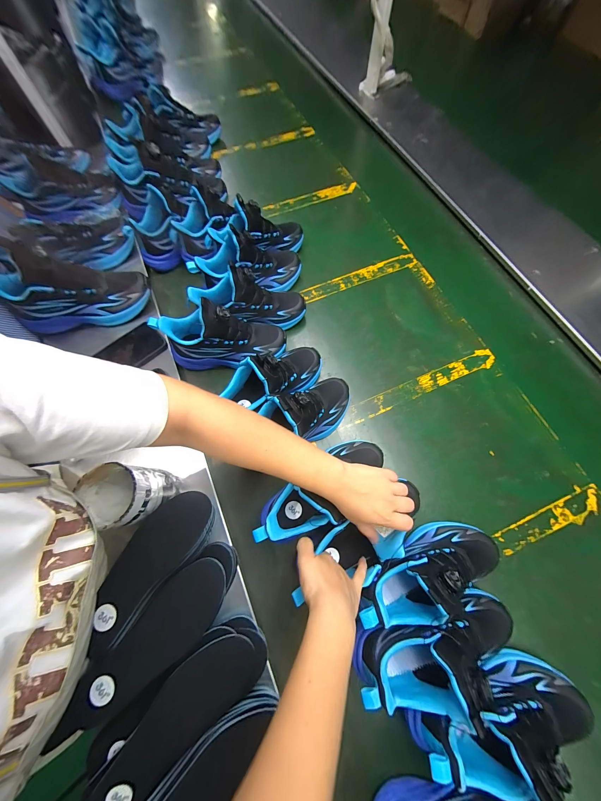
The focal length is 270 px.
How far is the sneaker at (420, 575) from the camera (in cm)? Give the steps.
Edges: (367, 629), (476, 528)
Real size across the line of sight ≈ 20.9 cm
Size in the image = √((476 − 367)² + (629 − 528)²) = 149 px
Depth = focal length × real size ÷ size in the image = 270 × 20.9 ÷ 149 = 37.9 cm
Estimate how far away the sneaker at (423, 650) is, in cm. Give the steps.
Edges: (356, 635), (511, 635)
Real size across the line of sight ≈ 19.5 cm
Size in the image = 511 − 356 = 155 px
Depth = focal length × real size ÷ size in the image = 270 × 19.5 ÷ 155 = 34.0 cm
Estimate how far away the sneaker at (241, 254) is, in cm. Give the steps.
Edges: (197, 256), (284, 291)
Real size across the line of sight ≈ 19.3 cm
Size in the image = √((284 − 197)² + (291 − 256)²) = 94 px
Depth = focal length × real size ÷ size in the image = 270 × 19.3 ÷ 94 = 55.4 cm
